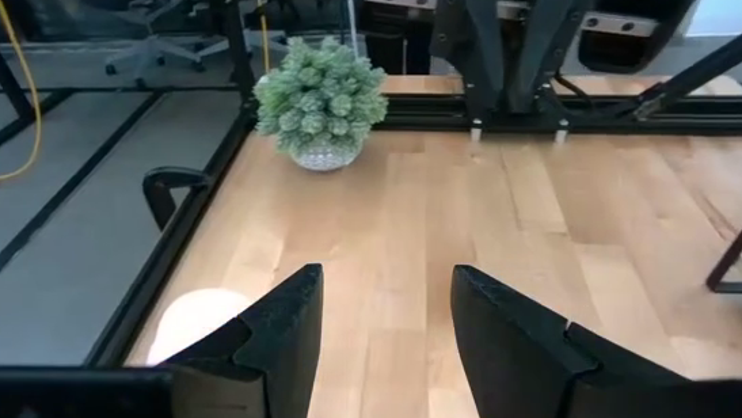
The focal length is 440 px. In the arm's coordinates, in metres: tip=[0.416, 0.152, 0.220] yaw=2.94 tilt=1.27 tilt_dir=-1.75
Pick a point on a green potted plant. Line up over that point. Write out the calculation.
Green potted plant: pixel (319, 102)
Going straight down, the gripper lands: below the picture
Error right in the picture: about -0.050 m
Error up in the picture: about 0.344 m
Picture right, in the arm's axes = (cos(yaw), sin(yaw)) = (cos(2.94), sin(2.94)) = (-0.980, 0.200)
Picture up, in the arm's axes = (-sin(yaw), cos(yaw)) = (-0.200, -0.980)
Move = error right * picture right + error up * picture up = -0.050 * (-0.980, 0.200) + 0.344 * (-0.200, -0.980) = (-0.020, -0.347) m
New position = tip + move = (0.416, 0.152) + (-0.020, -0.347) = (0.396, -0.195) m
Length of the move = sqrt((-0.020)^2 + (-0.347)^2) = 0.348 m
Lined up before the move (within 0.02 m)? 0.348 >= 0.02, so no
